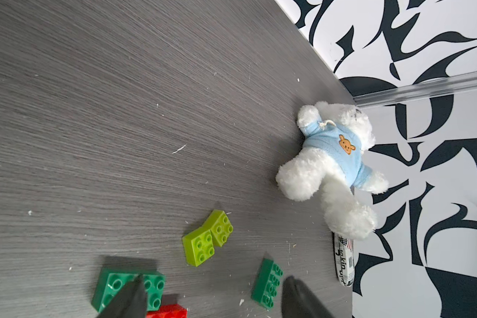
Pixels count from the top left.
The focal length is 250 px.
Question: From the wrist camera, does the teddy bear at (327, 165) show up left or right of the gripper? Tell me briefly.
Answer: Right.

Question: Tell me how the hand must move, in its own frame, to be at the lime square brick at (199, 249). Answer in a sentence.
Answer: Move 1.2 centimeters left, 13.8 centimeters down and 15.4 centimeters forward.

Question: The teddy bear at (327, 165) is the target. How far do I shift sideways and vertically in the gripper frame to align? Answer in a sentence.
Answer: The in-plane displacement from the gripper axis to the teddy bear at (327, 165) amounts to 22.1 centimeters right and 13.8 centimeters down.

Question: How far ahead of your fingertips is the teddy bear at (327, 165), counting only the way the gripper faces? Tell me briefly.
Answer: The teddy bear at (327, 165): 34.4 centimeters.

